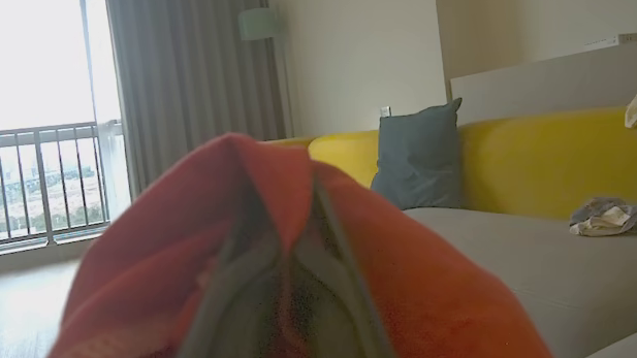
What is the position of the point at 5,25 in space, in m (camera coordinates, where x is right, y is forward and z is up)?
(-2.030, 3.100, 0.992)

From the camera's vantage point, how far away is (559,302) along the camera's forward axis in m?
0.980

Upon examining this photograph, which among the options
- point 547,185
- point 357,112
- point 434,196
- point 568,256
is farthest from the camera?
point 357,112

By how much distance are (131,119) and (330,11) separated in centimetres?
150.3

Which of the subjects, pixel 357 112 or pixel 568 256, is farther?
pixel 357 112

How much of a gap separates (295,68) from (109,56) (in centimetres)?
128.1

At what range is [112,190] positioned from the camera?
11.286ft

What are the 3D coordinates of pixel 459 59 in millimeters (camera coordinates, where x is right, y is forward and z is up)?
(663, 2361, 566)

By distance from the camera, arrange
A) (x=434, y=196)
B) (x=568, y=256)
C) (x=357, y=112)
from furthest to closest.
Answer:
(x=357, y=112)
(x=434, y=196)
(x=568, y=256)

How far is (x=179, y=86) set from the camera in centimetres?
347.6

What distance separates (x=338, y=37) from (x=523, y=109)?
1468 mm

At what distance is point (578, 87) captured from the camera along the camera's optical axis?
1.687m

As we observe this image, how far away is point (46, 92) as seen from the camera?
3247 millimetres

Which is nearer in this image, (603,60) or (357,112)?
(603,60)

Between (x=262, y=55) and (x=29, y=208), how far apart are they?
6.230ft

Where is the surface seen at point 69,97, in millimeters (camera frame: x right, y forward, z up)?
(-1681, 3313, 549)

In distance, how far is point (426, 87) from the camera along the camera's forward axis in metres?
2.452

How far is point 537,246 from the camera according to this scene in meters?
1.242

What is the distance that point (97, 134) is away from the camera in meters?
3.392

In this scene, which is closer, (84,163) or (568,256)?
(568,256)

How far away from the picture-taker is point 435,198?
1824 millimetres

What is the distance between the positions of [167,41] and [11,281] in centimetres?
177.5

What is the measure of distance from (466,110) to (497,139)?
0.435 meters
